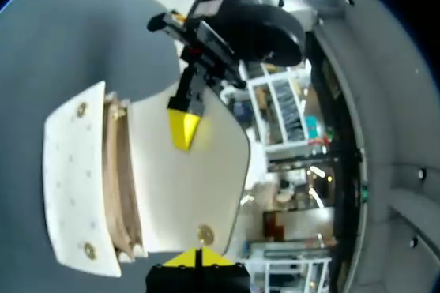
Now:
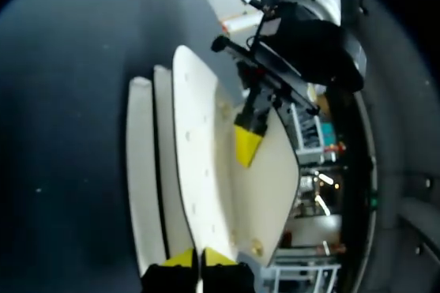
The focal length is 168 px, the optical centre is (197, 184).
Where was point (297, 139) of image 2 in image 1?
[281, 133]
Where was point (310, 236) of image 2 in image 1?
[302, 229]
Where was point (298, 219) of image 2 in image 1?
[291, 212]
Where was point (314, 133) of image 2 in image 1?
[299, 127]
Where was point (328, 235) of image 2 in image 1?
[321, 228]
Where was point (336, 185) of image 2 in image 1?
[329, 178]
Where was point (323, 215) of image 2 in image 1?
[316, 208]
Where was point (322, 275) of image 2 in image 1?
[313, 268]
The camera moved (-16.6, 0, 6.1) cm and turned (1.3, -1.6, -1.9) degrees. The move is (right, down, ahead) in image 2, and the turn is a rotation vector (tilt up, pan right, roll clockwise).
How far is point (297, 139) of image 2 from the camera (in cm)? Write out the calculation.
In image 1: (281, 133)
Lens distortion: too large to triangulate
Depth by eye ≈ 231.7 cm
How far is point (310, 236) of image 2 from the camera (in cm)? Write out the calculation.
In image 1: (302, 229)
Lens distortion: too large to triangulate
Depth by eye ≈ 356.9 cm
